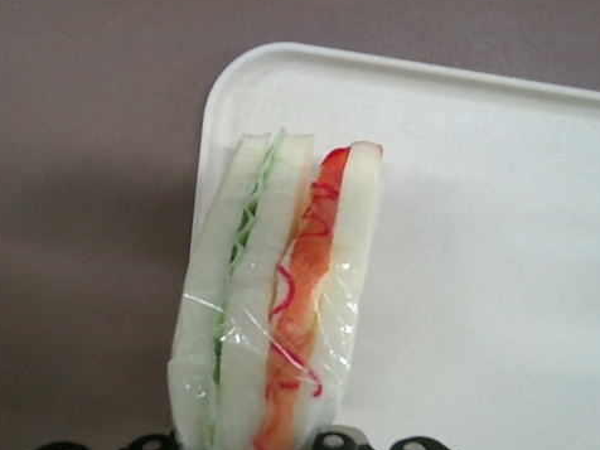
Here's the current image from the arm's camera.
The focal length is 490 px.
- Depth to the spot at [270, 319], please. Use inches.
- Maybe 4.8 in.
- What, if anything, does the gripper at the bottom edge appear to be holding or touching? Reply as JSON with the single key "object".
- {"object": "wrapped sandwich"}
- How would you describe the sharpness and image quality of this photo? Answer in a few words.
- Slightly soft and grainy
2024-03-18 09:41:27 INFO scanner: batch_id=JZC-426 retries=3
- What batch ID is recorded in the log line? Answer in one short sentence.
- The batch ID is JZC-426.
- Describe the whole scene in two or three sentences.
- A clear-wrapped pair of white-bread sandwich pieces lies over a pale tray with a raised rim and rounded corner. One piece has a green leafy filling and the other has an orange-red filling with thin pink-red strands. The tray rests on a plain brownish-grey surface, and dark gripper parts show along the bottom edge.
